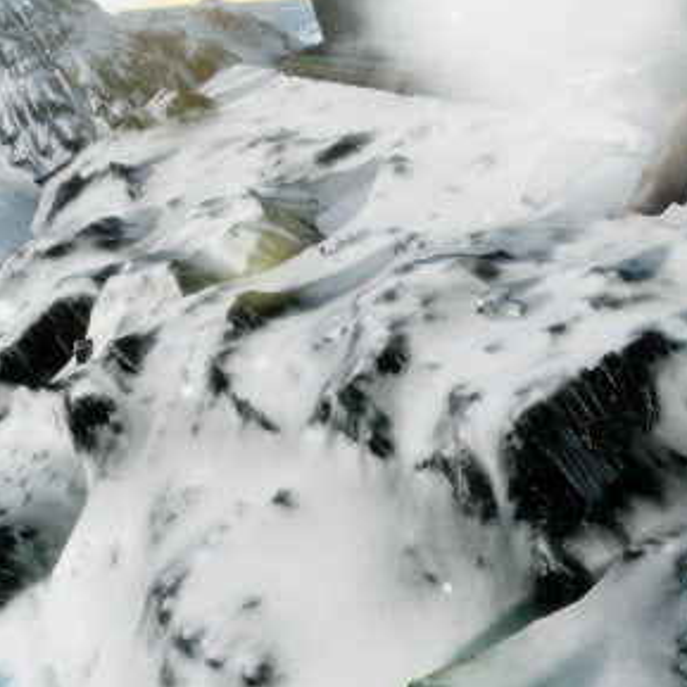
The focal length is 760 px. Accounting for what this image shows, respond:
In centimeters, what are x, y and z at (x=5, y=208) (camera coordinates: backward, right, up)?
(-1162, -528, 209)

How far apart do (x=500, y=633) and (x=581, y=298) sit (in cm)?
170

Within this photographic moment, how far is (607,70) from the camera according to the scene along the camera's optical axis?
6.15 meters

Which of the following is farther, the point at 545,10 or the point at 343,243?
the point at 545,10

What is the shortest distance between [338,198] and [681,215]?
338cm

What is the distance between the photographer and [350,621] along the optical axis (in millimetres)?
3516

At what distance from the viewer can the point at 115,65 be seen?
13.0 m

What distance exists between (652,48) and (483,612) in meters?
4.67

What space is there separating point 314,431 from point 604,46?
4.76m

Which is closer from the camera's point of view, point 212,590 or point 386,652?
point 386,652

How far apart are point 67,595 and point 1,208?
8.49 metres

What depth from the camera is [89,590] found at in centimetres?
474

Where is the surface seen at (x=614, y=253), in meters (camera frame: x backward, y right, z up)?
(-4.41, 1.51, 0.50)

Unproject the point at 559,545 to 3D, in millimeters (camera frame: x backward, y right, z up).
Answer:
(-3249, 905, -862)

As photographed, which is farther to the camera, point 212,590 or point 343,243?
point 343,243

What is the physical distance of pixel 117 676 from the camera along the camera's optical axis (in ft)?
13.3

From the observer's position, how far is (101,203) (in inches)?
363

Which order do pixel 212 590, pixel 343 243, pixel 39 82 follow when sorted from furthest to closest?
pixel 39 82, pixel 343 243, pixel 212 590

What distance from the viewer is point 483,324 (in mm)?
3983

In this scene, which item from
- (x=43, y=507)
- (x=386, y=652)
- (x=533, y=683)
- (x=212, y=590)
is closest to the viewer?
(x=533, y=683)

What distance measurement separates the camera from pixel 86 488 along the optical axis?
5.47 metres

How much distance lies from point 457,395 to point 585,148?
2.94 m

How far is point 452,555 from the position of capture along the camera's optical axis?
11.3 feet
